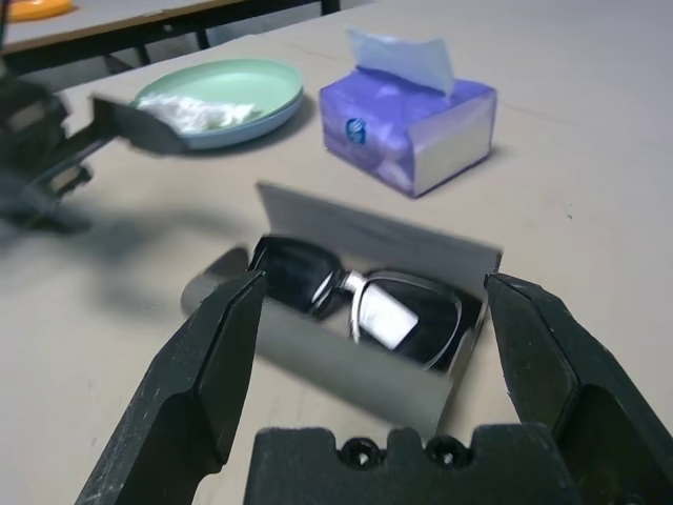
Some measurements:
What depth does the camera see pixel (81, 55) at? No need to be exact. 1.00 m
Given the crumpled white tissue located at (187, 107) and pixel (631, 62), return the one farther from the camera. pixel (631, 62)
How far into the scene is pixel (49, 37), counting from the camera? No need to be exact. 0.93 m
What's the distance from my viewpoint to pixel (433, 186)? No need to be exact. 0.34 m
Straight-line distance, the crumpled white tissue located at (187, 107) to pixel (433, 186)? No need to be exact. 0.25 m
Estimate depth: pixel (519, 319). No need to be exact. 0.10 m
what's the real distance pixel (631, 62) to pixel (81, 55)
No need to be exact. 1.13 m
